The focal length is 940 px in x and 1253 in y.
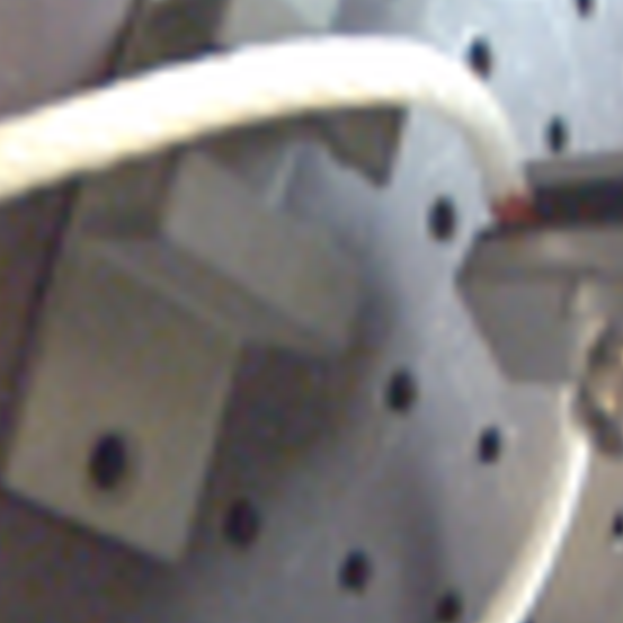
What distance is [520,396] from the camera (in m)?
0.18

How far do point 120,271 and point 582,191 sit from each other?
0.06 m

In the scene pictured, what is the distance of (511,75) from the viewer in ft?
0.56

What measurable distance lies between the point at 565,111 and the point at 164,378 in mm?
97

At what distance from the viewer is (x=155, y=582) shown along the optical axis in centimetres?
13.3

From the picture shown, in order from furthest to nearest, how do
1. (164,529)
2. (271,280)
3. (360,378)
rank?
(360,378), (164,529), (271,280)

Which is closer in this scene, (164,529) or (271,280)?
(271,280)

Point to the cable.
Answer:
[129,137]

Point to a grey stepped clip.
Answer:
(191,244)

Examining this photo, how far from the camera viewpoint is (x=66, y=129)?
0.323 feet

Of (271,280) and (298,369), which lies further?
(298,369)

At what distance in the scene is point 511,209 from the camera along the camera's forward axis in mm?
130

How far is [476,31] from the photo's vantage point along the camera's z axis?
0.545 ft

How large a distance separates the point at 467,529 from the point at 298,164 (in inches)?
2.47

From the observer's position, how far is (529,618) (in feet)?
0.61

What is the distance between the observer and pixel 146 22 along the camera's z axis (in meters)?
0.12

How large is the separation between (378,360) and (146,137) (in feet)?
0.21

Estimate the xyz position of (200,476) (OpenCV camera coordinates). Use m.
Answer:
(-0.016, 0.018, 0.132)

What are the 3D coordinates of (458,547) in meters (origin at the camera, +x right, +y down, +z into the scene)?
(0.027, 0.033, 0.170)
